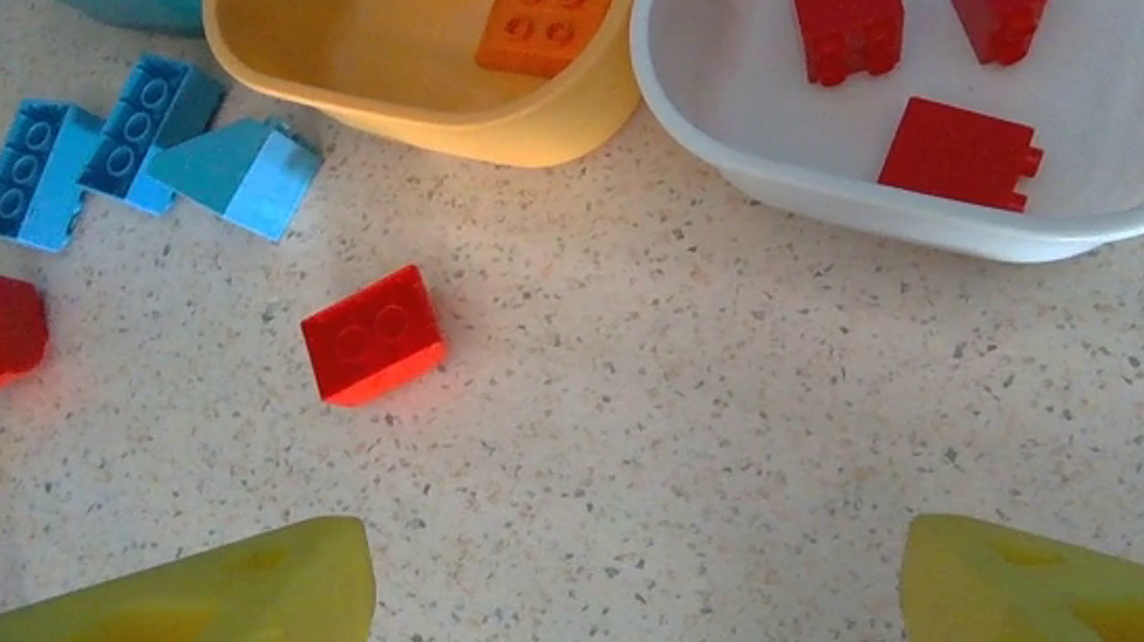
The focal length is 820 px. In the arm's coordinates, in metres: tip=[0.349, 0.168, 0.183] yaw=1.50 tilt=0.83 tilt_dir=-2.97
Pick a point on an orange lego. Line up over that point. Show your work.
Orange lego: at (546, 19)
Going straight down, the gripper lands at: (776, 548)
Offset right in the picture: about -0.068 m
Offset up in the picture: about 0.183 m
Picture right, in the arm's axes = (cos(yaw), sin(yaw)) = (cos(1.50), sin(1.50)) = (0.071, 0.997)
Picture up, in the arm's axes = (-sin(yaw), cos(yaw)) = (-0.997, 0.071)
Move = offset right * picture right + offset up * picture up = -0.068 * (0.071, 0.997) + 0.183 * (-0.997, 0.071) = (-0.187, -0.055) m
Target = tip + move = (0.349, 0.168) + (-0.187, -0.055) = (0.162, 0.113) m
Distance to move = sqrt((-0.187)^2 + (-0.055)^2) = 0.195 m
Lined up already (within 0.02 m)? 0.195 >= 0.02, so no
